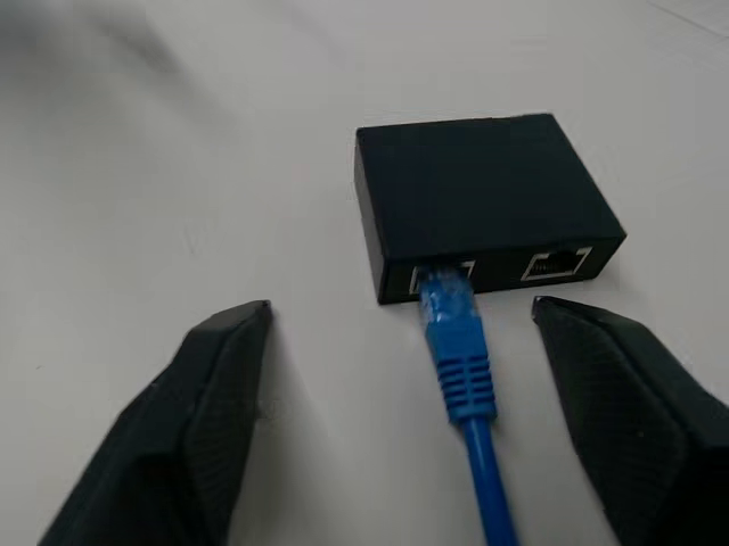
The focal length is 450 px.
Query: Can you measure the surface at <318, 358> to the small black box at <484, 205>?
Result: My estimate is 53 millimeters.
Query: How far into the scene is the surface at <558, 247>, counting from the camera?
Result: About 101 millimeters.
Query: Calculate the distance from the surface at <303, 274> to the surface at <449, 166>.
Result: It's about 46 millimeters.
Query: Give the depth of the surface at <318, 358> relative to the camera.
Result: Looks like 102 millimeters.
